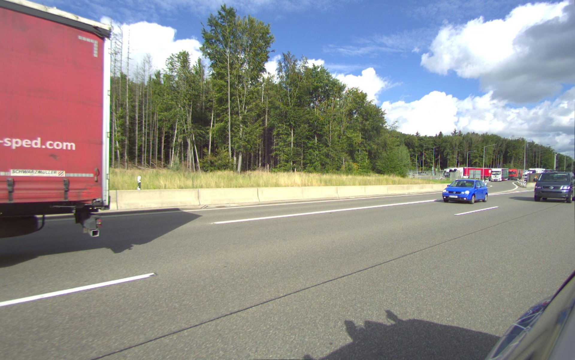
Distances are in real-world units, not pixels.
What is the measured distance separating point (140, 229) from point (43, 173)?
3.91 metres

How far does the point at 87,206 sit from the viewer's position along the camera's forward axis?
538cm

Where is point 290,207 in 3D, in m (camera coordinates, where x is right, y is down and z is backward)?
(0.33, 1.41, -14.11)

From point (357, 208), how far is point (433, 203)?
588 cm

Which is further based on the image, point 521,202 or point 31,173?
point 521,202

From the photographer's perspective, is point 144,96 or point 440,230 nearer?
point 144,96

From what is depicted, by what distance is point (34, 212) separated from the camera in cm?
477

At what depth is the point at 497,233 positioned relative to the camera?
26.0 feet

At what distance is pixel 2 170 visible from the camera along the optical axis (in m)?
4.24

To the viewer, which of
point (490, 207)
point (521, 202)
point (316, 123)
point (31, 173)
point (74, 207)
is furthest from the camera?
point (316, 123)

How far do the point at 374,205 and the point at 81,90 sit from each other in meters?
13.3

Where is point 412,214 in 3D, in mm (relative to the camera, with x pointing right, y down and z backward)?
(5168, 1456, -11921)

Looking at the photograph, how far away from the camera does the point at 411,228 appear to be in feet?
28.0

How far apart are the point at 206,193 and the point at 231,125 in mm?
37500

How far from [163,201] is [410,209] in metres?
11.1

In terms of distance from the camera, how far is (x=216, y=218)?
34.0 feet

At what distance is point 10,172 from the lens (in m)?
4.28

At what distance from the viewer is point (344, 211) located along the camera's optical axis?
1248 centimetres

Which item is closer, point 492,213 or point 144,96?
point 144,96

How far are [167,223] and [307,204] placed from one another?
8019mm

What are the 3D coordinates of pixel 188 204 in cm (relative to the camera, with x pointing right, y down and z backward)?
(-441, 126, -1381)

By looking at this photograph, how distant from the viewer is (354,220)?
10.2 metres

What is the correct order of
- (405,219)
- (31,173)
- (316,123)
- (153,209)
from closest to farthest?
(31,173)
(405,219)
(153,209)
(316,123)
